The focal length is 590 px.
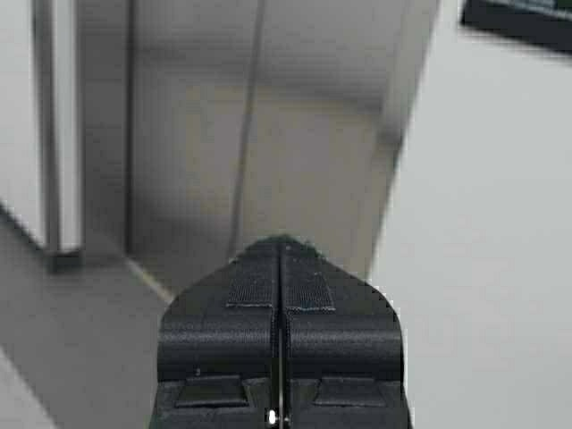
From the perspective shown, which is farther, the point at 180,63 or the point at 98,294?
the point at 98,294

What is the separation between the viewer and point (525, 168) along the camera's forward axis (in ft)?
2.332

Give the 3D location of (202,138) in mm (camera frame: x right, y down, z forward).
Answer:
(-205, -236, 1521)

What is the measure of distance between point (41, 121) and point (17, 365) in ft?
2.201

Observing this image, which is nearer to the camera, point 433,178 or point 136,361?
point 433,178

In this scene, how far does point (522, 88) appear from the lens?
0.690 m

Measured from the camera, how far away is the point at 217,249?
1599mm

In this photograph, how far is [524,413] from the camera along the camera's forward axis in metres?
0.797

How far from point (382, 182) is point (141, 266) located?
1.250m

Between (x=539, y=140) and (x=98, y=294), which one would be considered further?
(x=98, y=294)

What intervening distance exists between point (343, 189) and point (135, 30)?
0.818 m

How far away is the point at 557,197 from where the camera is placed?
0.694 meters

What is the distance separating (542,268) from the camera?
28.69 inches

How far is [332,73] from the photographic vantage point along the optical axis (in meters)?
1.148

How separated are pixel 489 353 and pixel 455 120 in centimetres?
32.0

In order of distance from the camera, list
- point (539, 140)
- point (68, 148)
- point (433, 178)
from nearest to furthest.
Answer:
point (539, 140) < point (433, 178) < point (68, 148)

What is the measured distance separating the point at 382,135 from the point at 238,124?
0.618 m

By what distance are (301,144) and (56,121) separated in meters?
0.813

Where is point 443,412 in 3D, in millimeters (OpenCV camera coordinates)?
(243, 274, 894)

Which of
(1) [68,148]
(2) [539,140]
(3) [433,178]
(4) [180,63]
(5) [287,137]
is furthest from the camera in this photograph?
(1) [68,148]

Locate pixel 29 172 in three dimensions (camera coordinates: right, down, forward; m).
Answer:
(-0.787, -0.182, 1.857)

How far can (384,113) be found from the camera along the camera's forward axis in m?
0.841

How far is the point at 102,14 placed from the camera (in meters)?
1.581
